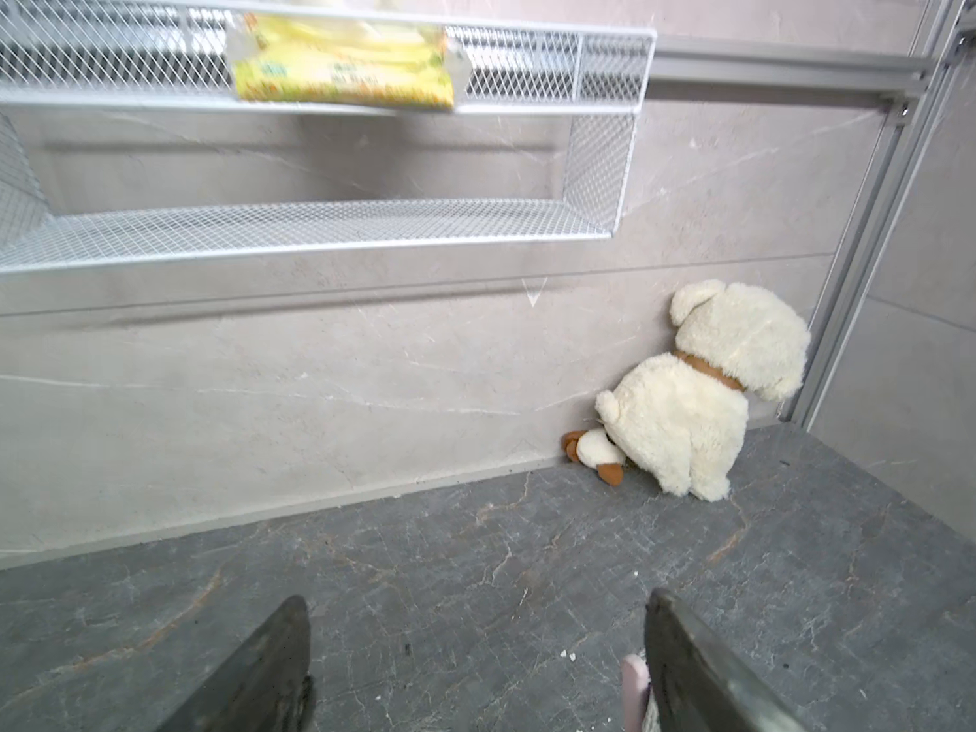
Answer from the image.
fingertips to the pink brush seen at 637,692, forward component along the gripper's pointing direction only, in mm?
39
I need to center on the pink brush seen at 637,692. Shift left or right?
right
